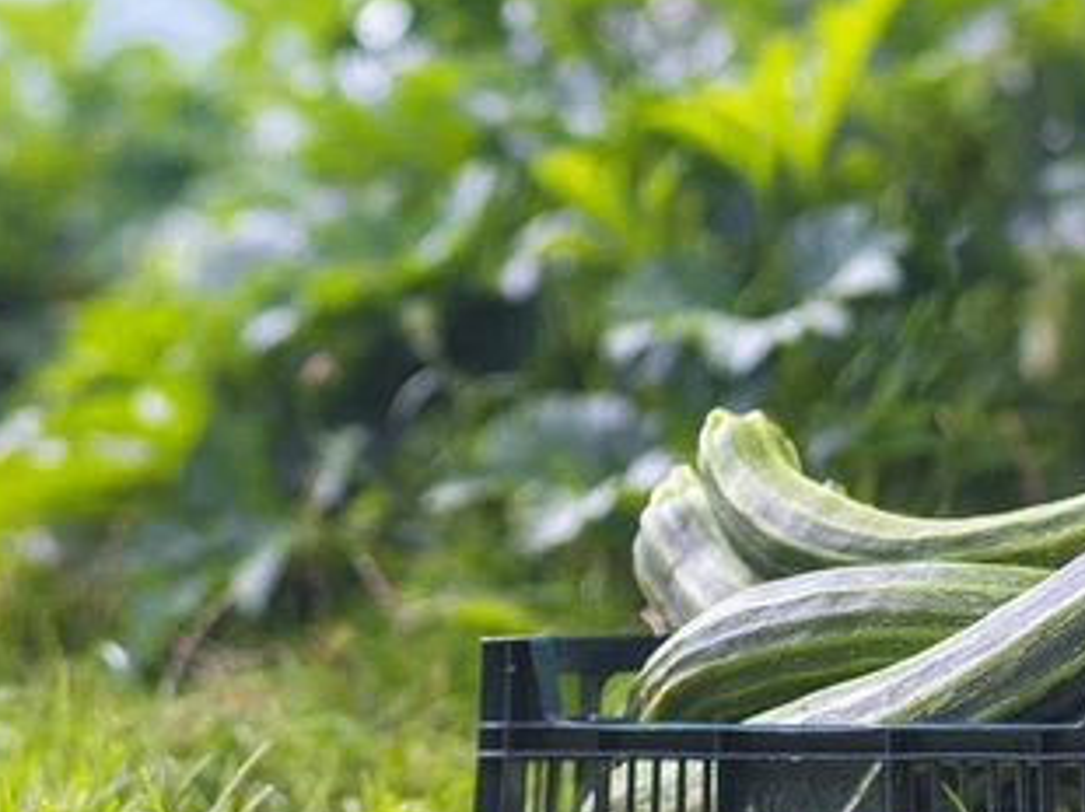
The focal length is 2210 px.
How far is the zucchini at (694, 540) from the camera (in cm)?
271.5
